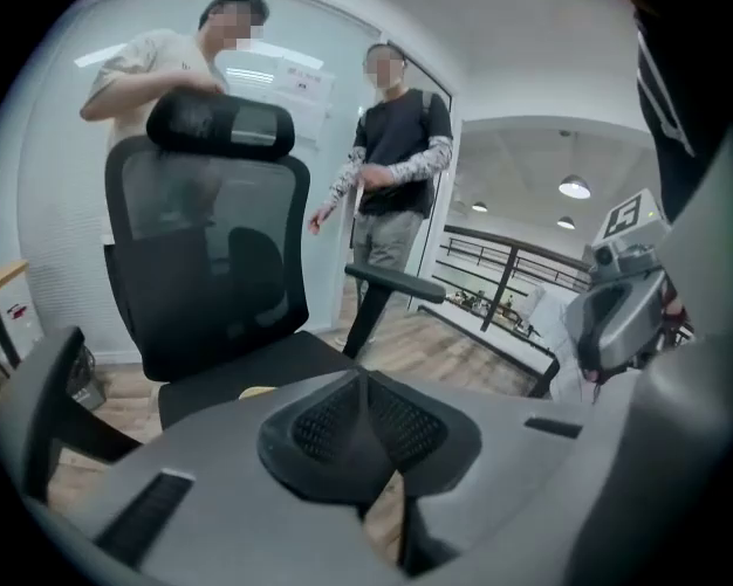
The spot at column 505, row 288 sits 133.7 cm from the camera.
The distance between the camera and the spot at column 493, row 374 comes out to 108.6 cm.
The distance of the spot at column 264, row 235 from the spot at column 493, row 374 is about 158.2 cm.
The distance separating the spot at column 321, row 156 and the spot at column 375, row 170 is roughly 49.8 cm.
